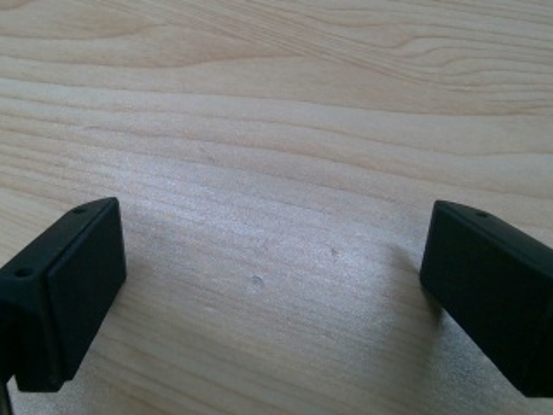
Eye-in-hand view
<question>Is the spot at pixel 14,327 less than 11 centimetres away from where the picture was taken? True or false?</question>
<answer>true</answer>
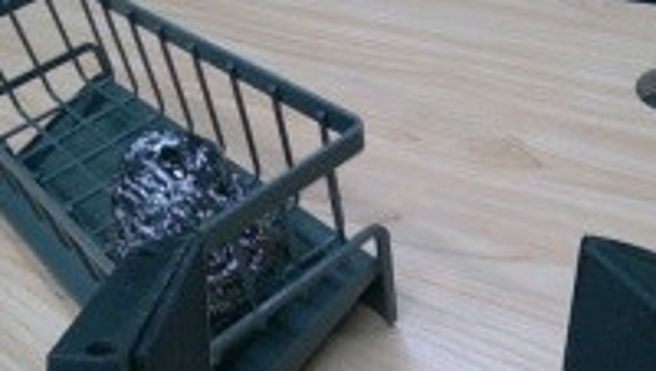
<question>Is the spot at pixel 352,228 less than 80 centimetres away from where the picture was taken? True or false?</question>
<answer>true</answer>
